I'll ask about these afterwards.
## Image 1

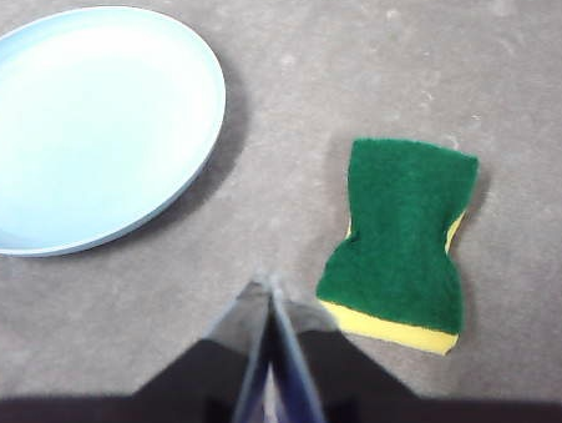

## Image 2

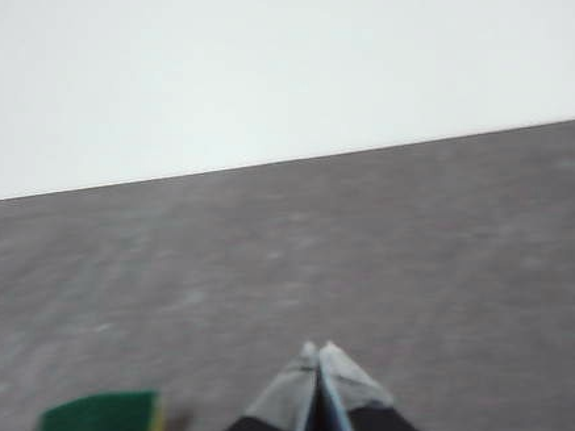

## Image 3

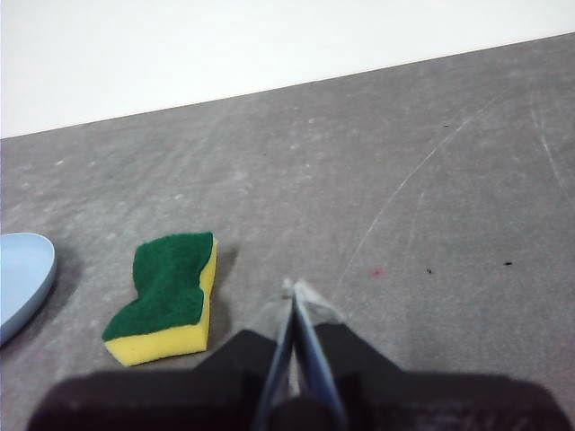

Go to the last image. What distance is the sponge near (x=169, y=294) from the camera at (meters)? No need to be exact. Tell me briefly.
Maybe 0.28 m.

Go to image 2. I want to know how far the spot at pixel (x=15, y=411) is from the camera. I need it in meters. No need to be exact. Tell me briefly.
Depth: 0.40 m.

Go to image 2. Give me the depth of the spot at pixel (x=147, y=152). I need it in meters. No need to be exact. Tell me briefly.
Estimated at 0.81 m.

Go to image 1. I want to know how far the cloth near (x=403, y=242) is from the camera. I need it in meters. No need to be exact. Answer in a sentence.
It's roughly 0.27 m from the lens.

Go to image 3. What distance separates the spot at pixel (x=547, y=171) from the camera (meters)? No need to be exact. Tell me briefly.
0.36 m from the camera.

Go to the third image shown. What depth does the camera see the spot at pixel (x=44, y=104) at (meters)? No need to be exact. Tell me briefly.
Around 0.83 m.

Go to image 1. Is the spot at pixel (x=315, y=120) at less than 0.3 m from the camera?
Nope.

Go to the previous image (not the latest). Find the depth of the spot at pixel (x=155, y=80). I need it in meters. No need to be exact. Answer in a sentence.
The camera is 0.78 m from the spot at pixel (x=155, y=80).

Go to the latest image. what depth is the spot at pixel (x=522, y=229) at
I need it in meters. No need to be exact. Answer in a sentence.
The depth is 0.31 m.

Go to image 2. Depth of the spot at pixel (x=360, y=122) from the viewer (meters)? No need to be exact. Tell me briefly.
Maybe 0.77 m.

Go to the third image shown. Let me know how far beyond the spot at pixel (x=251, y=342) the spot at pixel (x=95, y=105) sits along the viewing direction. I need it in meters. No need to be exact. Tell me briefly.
0.73 m more distance.

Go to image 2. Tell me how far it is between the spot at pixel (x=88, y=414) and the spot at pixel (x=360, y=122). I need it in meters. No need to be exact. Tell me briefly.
roughly 0.54 m

